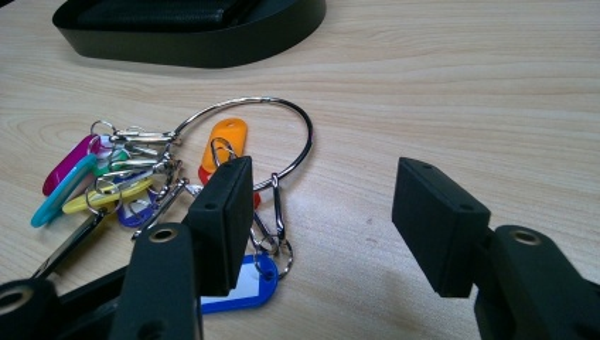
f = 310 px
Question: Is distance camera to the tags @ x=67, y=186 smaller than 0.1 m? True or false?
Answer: False

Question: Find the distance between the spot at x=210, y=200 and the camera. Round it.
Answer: 0.07 m, roughly.

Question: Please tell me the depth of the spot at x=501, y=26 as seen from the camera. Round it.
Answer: It's about 0.21 m away.

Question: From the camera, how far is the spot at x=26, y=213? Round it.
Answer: About 0.18 m from the camera.

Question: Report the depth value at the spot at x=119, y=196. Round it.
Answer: Its depth is about 0.15 m.

